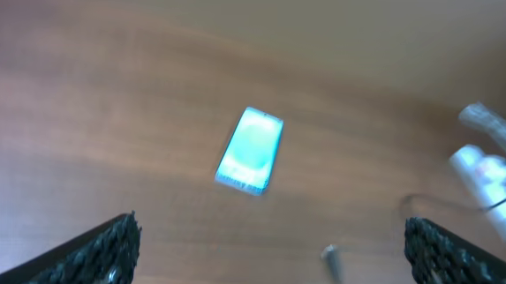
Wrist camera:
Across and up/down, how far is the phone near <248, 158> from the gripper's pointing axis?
It's 4.0 centimetres left and 13.3 centimetres down in the gripper's frame.
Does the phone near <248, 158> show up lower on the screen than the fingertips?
No.
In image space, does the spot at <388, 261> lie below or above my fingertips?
In the photo, the spot at <388, 261> is below the fingertips.
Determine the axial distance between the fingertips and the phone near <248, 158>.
Something like 26.0 centimetres.
